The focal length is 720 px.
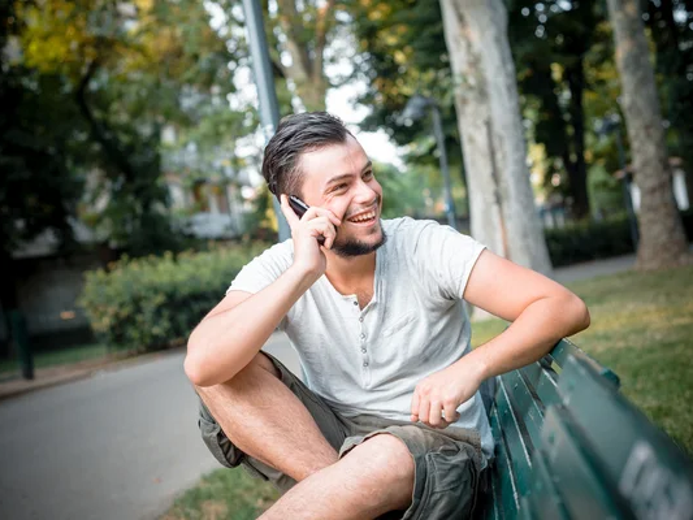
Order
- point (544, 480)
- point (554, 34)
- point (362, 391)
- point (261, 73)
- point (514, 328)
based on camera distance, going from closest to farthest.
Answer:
point (544, 480) < point (514, 328) < point (362, 391) < point (261, 73) < point (554, 34)

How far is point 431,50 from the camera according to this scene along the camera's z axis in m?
19.1

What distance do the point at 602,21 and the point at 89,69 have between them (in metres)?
19.0

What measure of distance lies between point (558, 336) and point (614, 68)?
106 ft

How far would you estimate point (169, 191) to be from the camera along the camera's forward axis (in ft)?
99.3

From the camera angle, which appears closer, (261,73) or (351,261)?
(351,261)

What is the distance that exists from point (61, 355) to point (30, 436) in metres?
15.9

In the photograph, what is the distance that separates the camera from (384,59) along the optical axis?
2554 centimetres

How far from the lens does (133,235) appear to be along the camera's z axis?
28821mm

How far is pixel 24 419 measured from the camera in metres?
10.1

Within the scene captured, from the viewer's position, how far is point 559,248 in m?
27.7

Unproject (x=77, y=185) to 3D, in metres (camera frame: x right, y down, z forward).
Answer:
(-9.73, -2.70, 25.97)

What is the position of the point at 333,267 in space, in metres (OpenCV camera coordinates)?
(-0.05, 0.03, 2.92)

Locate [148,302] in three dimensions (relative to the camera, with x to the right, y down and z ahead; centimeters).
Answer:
(-425, 91, 1544)

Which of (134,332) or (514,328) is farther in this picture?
(134,332)

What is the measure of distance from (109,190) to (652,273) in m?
22.2

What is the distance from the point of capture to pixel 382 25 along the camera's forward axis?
22572 mm

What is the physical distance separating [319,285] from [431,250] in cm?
49

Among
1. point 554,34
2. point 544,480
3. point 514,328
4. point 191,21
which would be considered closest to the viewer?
point 544,480

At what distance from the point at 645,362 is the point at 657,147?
1159cm

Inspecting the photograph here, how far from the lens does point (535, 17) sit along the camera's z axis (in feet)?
70.1

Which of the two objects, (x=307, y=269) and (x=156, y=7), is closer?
(x=307, y=269)

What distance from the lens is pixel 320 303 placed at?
2.85m
